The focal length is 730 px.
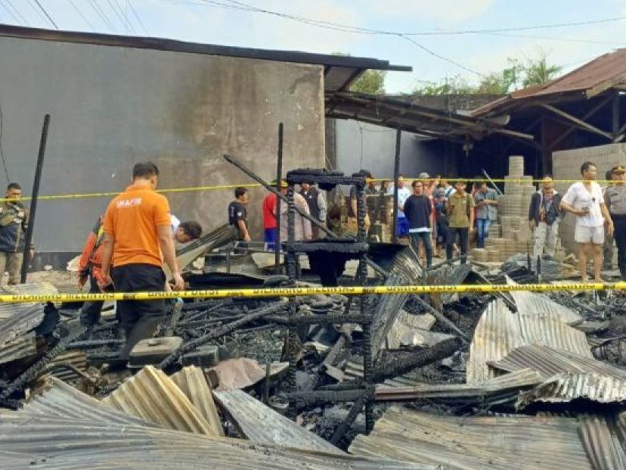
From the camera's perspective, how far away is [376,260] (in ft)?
18.1

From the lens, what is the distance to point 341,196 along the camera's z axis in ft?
49.4

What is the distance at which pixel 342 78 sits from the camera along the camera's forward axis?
620 inches

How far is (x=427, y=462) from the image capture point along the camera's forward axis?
3.23m

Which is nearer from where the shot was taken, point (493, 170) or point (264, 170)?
point (264, 170)

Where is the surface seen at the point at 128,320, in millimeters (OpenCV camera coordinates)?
(-1359, 628, 5309)

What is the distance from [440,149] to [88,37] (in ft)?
37.4

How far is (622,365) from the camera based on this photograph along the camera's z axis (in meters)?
5.33

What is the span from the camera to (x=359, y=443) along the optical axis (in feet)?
11.1

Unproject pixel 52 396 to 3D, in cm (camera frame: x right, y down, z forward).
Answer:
(-122, 76, 335)

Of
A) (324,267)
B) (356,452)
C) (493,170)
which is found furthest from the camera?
(493,170)

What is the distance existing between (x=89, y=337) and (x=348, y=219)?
7762 mm

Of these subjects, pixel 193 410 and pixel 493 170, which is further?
pixel 493 170

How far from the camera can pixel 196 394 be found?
3.64 meters

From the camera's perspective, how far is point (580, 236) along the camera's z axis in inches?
371

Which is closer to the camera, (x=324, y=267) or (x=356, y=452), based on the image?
(x=356, y=452)

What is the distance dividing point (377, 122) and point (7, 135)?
8.45 metres

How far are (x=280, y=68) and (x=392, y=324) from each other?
380 inches

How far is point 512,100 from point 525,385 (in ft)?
47.1

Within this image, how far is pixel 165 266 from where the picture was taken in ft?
23.2

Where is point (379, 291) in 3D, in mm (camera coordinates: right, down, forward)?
(328, 278, 3626)

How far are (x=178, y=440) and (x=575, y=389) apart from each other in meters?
2.14

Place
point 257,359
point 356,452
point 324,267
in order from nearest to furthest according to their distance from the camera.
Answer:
point 356,452, point 324,267, point 257,359
